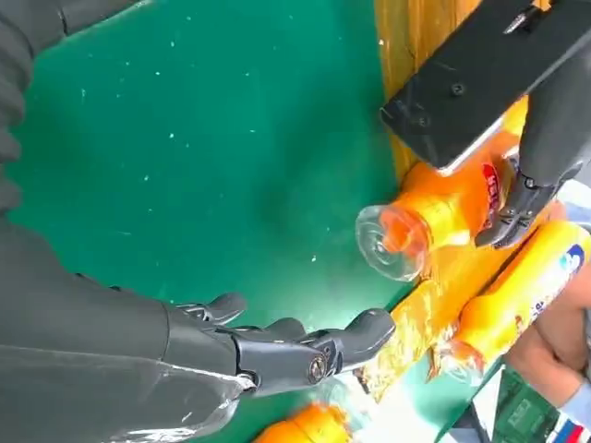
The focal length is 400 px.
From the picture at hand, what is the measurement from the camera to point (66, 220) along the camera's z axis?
0.611 feet

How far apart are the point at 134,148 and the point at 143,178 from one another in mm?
16

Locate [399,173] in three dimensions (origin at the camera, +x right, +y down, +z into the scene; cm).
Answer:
(8.8, -4.1, 34.0)

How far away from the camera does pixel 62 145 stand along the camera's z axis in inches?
6.85

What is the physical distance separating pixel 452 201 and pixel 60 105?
0.26 metres

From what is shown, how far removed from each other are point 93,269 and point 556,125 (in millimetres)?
268

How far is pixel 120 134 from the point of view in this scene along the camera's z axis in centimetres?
18.8

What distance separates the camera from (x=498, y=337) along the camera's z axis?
471mm

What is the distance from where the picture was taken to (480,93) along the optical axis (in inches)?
8.96

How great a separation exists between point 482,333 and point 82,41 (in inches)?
18.99

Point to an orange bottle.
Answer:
(437, 217)

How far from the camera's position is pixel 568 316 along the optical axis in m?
0.63

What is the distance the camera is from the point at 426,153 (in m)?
0.25

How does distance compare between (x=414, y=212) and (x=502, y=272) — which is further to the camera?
(x=502, y=272)

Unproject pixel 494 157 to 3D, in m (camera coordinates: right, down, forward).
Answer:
(0.154, -0.050, 0.309)

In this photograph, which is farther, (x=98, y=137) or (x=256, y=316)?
(x=256, y=316)

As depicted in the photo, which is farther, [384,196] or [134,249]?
[384,196]

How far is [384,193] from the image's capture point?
33.9 centimetres
